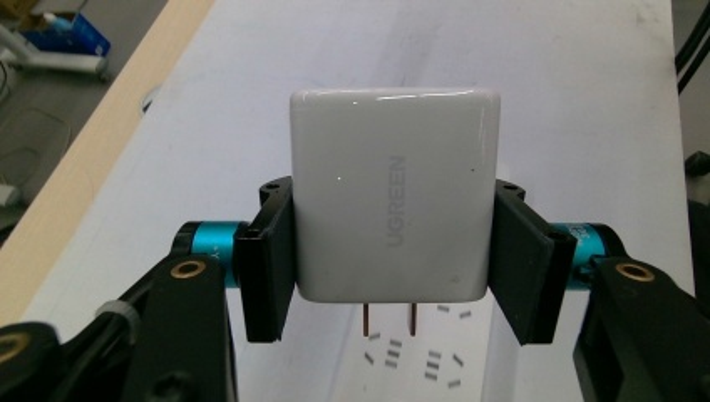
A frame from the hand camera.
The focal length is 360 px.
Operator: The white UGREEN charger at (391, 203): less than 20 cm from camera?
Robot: yes
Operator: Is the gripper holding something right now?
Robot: Yes, the gripper is holding an object between its two black jaws.
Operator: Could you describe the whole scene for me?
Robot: A gripper with black jaws and teal accents holds a white UGREEN charger, its prongs pointing toward the bottom of the picture, above a pale work surface. Small dark marks are scattered on the surface below it, and a light wooden edge runs along the left. Beyond the table, a grey floor with some cables and a blue item can be seen.
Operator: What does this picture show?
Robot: It shows a white UGREEN plug-in charger gripped between two black jaws over a light-coloured table.
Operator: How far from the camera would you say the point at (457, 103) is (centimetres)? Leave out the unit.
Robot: 7.3
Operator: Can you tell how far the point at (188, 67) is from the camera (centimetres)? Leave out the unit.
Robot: 40.8
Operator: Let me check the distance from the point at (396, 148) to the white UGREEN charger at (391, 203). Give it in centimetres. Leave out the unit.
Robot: 1.2
